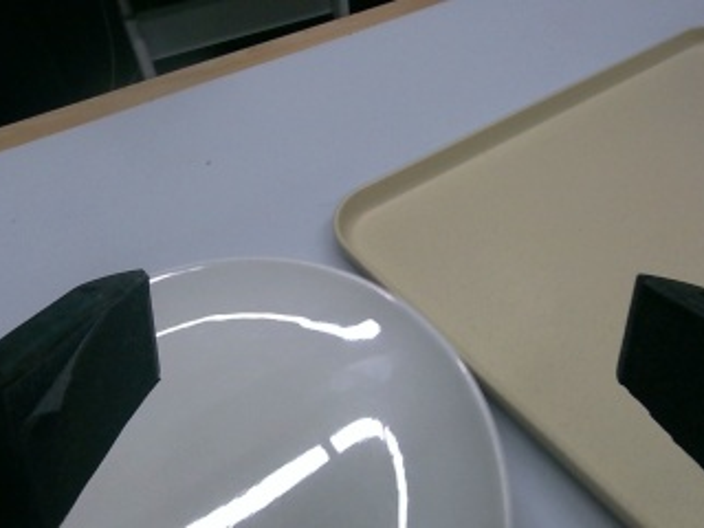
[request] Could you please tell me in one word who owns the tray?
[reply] Unknown
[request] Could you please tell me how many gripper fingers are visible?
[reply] Two gripper fingers.
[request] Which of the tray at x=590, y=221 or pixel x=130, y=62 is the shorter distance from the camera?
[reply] the tray at x=590, y=221
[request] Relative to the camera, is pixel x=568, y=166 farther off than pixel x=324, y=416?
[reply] yes
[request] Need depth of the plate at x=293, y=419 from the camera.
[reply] 0.181 meters
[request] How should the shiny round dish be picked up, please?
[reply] Gently, by its rim.
